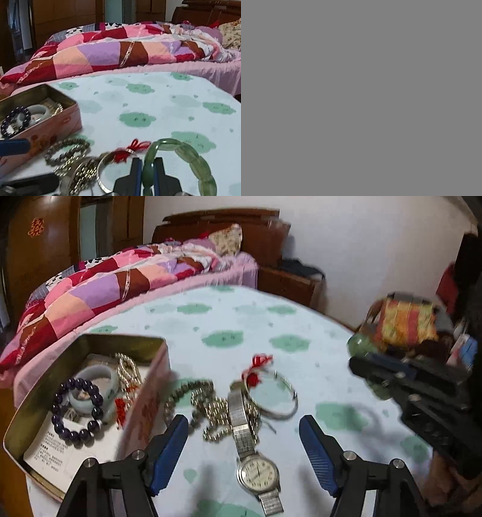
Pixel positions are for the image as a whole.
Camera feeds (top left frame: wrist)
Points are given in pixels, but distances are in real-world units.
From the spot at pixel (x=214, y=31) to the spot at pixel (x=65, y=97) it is 166.7 cm.
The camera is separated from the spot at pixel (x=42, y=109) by 34.2 cm.
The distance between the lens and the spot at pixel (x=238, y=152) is 20.6 cm.
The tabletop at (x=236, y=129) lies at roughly 25.1 cm from the camera.
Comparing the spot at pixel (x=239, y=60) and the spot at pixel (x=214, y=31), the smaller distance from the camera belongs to the spot at pixel (x=239, y=60).
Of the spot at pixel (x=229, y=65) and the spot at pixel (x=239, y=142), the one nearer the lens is the spot at pixel (x=239, y=142).
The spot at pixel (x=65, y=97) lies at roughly 32.7 cm from the camera.
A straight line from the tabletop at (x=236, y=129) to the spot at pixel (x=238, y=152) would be 5.9 cm long.
